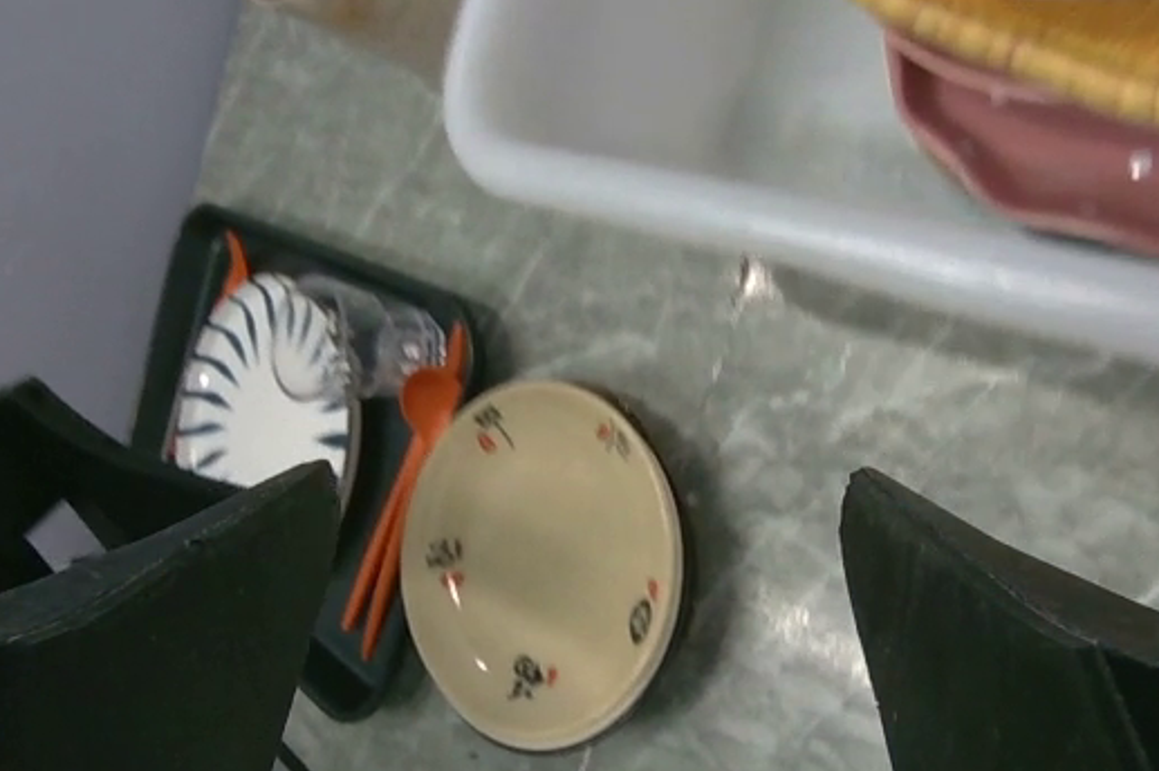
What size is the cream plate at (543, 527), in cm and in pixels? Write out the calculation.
Actual size ~ 15.5 cm
Edge pixels: (542, 382), (542, 749)
Size in pixels = 749 - 382 = 367 px
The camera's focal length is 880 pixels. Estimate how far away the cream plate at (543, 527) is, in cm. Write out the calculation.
Distance from the camera = focal length * actual size / size in pixels = 880 * 15.5 / 367 = 37.2 cm
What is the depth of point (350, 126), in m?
0.562
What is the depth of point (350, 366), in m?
0.473
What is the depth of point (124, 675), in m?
0.087
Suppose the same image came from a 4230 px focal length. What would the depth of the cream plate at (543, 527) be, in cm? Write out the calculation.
Distance from the camera = focal length * actual size / size in pixels = 4230 * 15.5 / 367 = 178.7 cm
